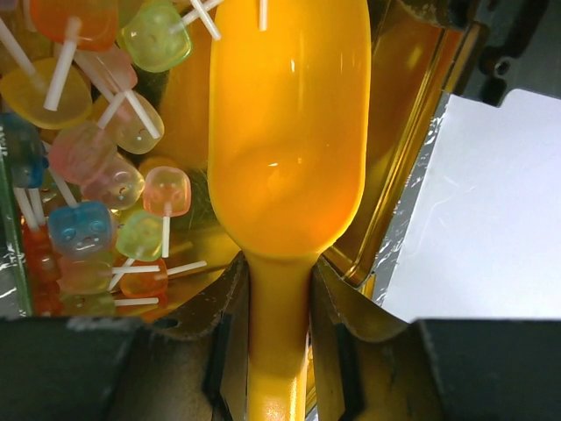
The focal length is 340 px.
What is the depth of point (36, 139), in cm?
10.8
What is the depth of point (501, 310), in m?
0.533
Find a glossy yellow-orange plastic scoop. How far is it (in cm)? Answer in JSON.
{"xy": [291, 82], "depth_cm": 10.9}
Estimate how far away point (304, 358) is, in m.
0.122
